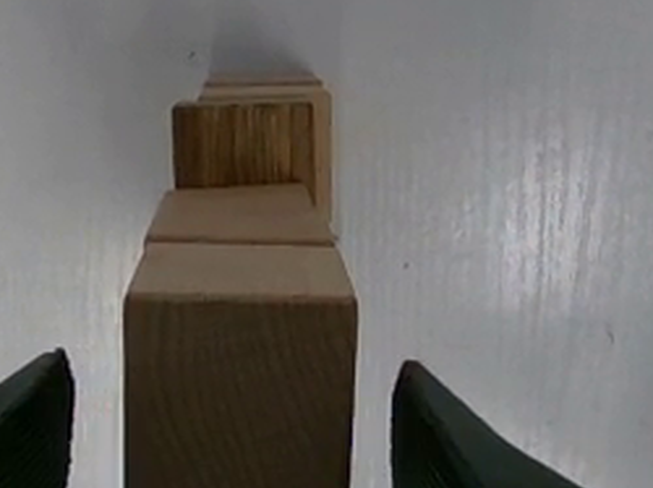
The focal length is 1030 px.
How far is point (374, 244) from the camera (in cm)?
29.5
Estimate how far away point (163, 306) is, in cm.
13.3
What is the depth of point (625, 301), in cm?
30.0
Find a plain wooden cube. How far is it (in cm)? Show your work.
Position in the image: (238, 330)
Opposite edges: (125, 375), (353, 378)
Size in the image = √((353 − 125)² + (378 − 375)²) = 228 px
True size ≈ 3.0 cm
Depth = focal length × true size / size in the image = 1030 × 3.0 / 228 = 13.6 cm
